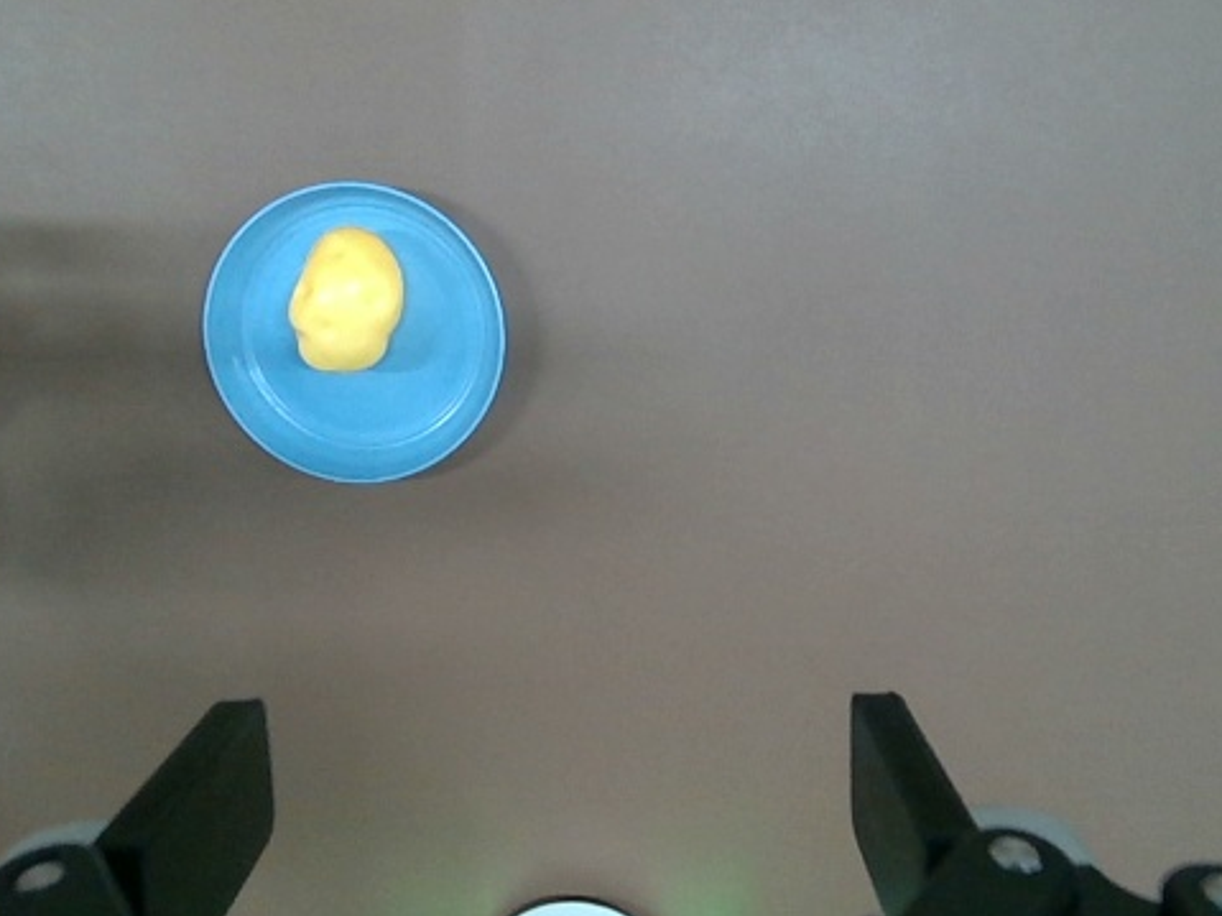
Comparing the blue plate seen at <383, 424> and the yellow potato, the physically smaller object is the yellow potato.
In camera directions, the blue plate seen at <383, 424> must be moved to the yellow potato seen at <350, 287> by 0.7 cm left, 8.9 cm up and 5.7 cm back.
